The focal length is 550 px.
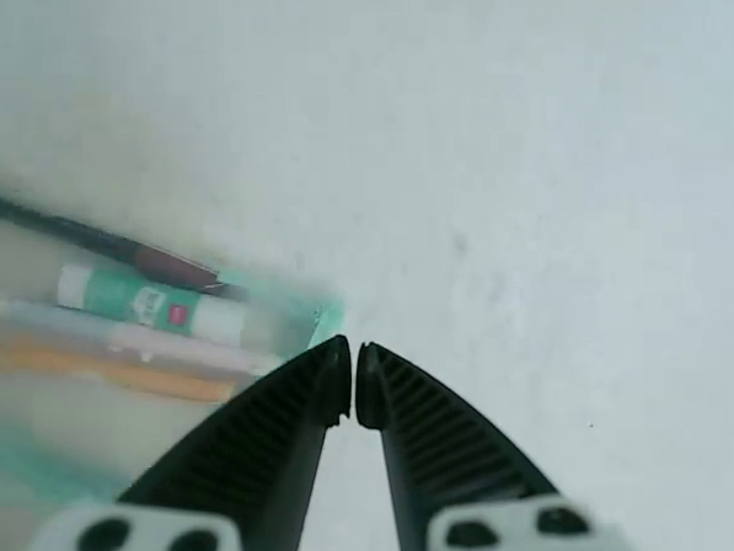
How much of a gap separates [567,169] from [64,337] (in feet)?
0.836

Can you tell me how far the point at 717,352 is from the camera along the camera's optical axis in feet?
0.928

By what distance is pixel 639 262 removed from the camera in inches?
11.04

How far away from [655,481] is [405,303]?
0.516ft

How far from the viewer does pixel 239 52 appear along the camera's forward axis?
0.884 ft

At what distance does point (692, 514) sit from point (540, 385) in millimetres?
105

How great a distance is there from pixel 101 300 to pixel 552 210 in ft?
0.725

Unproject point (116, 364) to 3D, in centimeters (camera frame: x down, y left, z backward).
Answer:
(4.1, 11.5, -25.9)

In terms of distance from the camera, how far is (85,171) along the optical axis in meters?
0.263

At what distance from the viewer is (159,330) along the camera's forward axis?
0.260m

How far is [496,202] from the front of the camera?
10.86 inches

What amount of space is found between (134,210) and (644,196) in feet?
0.830

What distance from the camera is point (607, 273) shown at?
0.279m

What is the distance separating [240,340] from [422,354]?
8.8cm

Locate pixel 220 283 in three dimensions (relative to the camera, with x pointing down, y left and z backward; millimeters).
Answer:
(4, 69, -264)

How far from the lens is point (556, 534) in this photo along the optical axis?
2.95 inches

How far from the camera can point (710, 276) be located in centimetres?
28.3

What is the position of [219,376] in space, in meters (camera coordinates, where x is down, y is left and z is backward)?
(0.048, 0.069, -0.263)
